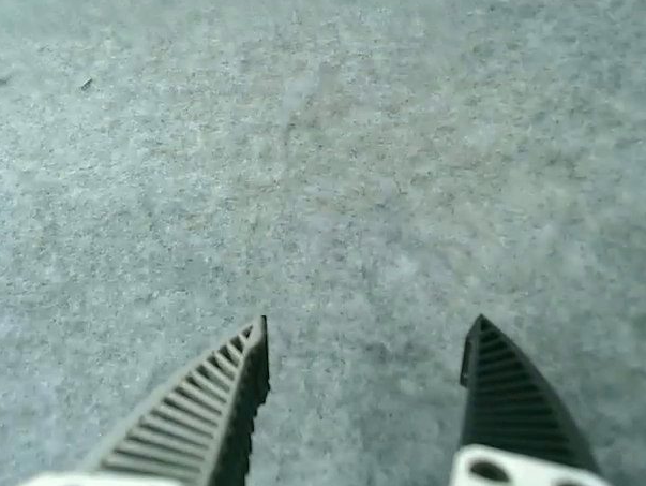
what is distance of the point at (75, 381) to the camera
Tell me briefly.
Answer: The point at (75, 381) has a depth from the camera of 18.9 cm.
Guess how far the point at (394, 358) is from the lens. Tell me briefly.
Answer: The point at (394, 358) sits 16.4 cm from the camera.
Give me the depth of the point at (358, 282). Tell me briefly.
Answer: The range from the camera to the point at (358, 282) is 18.1 cm.
How far does the camera sit from the point at (590, 25)? Tell me briefly.
Answer: The distance between the lens and the point at (590, 25) is 21.4 cm.
Depth to the point at (261, 165), please. Tell me briefly.
Answer: From the viewpoint of this photo, the point at (261, 165) is 22.0 cm away.
camera to the point at (447, 329) distance pls
Tell me briefly.
Answer: Measured from the camera, the point at (447, 329) is 16.4 cm away.
the point at (474, 119) further than 36 cm from cam
Answer: no
